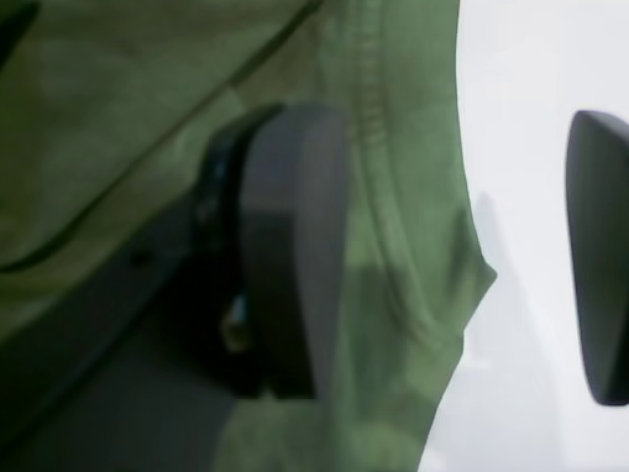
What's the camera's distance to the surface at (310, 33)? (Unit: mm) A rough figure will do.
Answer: Roughly 177 mm.
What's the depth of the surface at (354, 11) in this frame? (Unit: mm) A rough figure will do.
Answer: Roughly 175 mm.
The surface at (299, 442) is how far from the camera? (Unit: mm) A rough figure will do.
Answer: Roughly 197 mm.
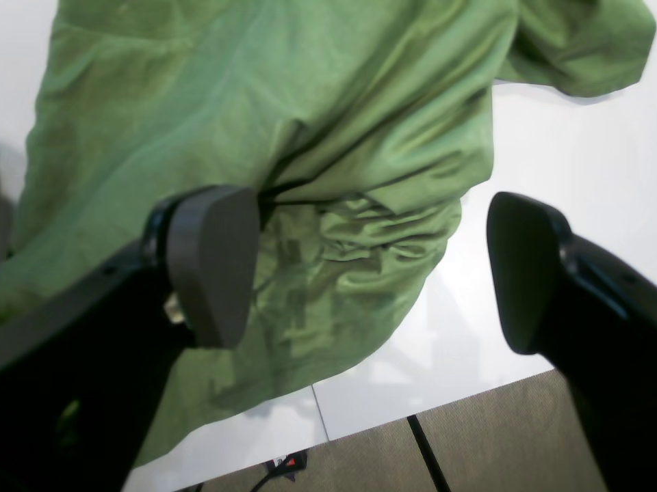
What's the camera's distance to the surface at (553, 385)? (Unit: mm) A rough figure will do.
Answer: Roughly 1025 mm.
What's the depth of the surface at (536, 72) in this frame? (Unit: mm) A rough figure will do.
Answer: Roughly 228 mm.
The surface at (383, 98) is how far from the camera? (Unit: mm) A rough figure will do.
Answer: Roughly 175 mm.
